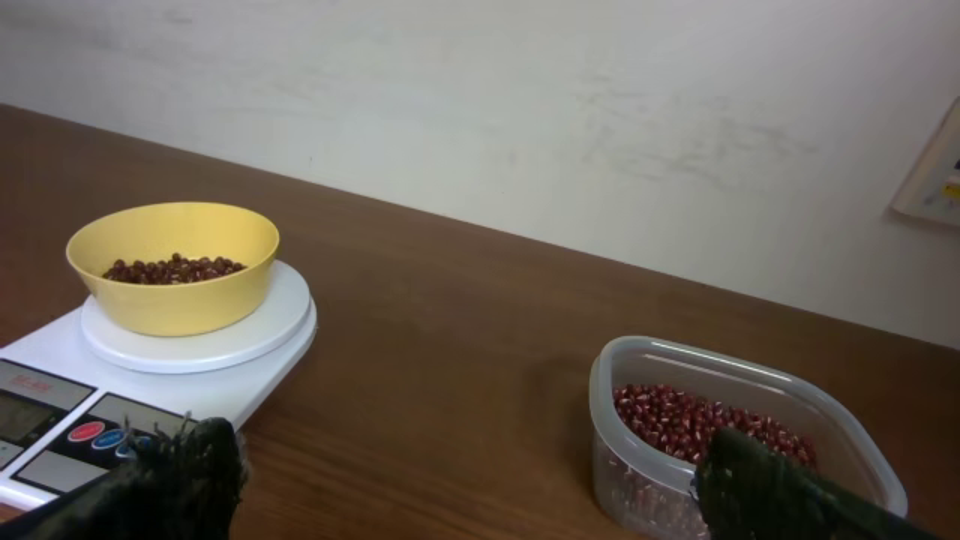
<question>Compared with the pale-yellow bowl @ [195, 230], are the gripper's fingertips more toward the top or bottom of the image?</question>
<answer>Bottom</answer>
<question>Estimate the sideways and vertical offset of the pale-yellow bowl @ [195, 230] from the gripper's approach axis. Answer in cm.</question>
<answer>Left 21.4 cm; down 5.4 cm</answer>
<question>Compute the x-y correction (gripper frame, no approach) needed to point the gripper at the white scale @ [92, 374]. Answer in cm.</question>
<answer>Left 22.8 cm; down 10.4 cm</answer>
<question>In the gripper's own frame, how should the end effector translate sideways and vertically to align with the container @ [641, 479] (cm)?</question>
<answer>Right 8.4 cm; down 13.0 cm</answer>
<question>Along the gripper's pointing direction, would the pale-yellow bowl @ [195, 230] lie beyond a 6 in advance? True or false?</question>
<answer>True</answer>
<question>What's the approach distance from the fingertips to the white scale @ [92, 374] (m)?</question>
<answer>0.160 m</answer>
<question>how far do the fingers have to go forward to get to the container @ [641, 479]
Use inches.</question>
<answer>4.3 in</answer>
